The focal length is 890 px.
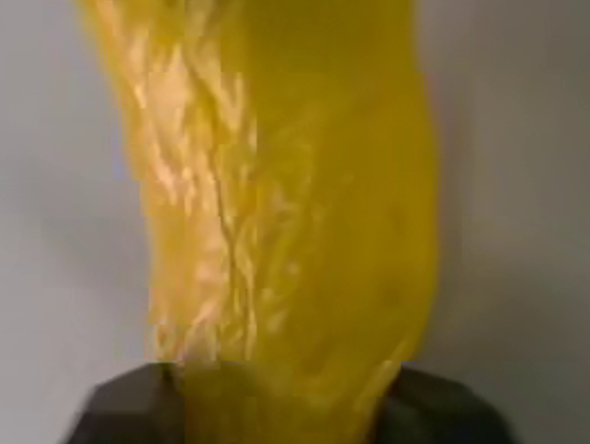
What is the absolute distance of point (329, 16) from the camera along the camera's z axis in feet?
0.251

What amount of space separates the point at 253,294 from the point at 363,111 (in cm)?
1.9

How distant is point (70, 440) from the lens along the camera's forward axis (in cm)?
7.2

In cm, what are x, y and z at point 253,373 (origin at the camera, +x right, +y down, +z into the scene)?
(-0.4, 1.4, 8.1)

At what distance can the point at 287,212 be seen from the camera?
7.9 cm

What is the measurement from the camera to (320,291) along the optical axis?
80 mm

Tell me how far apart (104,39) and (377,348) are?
0.125 ft

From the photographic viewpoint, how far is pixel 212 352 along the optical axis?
0.083 metres

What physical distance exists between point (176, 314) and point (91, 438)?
19mm

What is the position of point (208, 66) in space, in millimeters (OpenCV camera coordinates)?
(-8, -13, 78)

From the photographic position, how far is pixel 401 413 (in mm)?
79

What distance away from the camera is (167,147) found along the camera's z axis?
0.083 m

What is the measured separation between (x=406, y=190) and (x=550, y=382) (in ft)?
0.085

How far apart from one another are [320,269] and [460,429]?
0.059 feet

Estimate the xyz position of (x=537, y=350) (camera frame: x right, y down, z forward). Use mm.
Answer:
(24, 13, 91)

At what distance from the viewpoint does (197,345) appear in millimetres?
84

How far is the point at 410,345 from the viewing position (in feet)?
0.274

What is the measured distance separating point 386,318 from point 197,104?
2.5 cm
